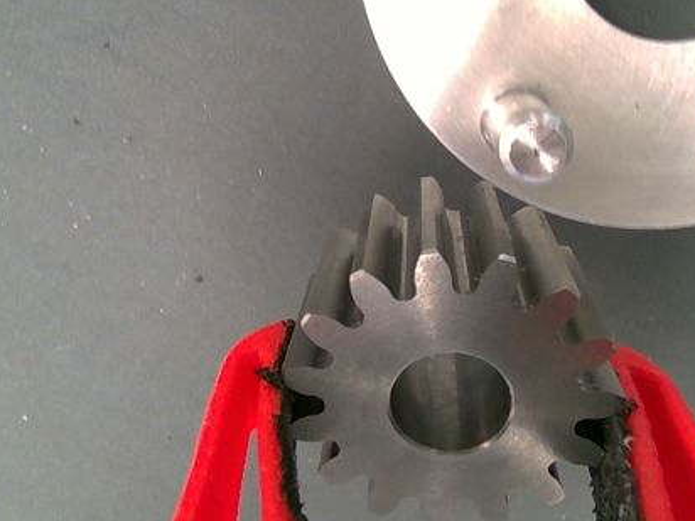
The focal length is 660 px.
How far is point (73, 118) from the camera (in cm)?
15.8
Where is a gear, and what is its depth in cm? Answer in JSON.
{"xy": [451, 349], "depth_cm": 7.8}
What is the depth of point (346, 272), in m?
0.087
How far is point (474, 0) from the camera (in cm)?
13.9
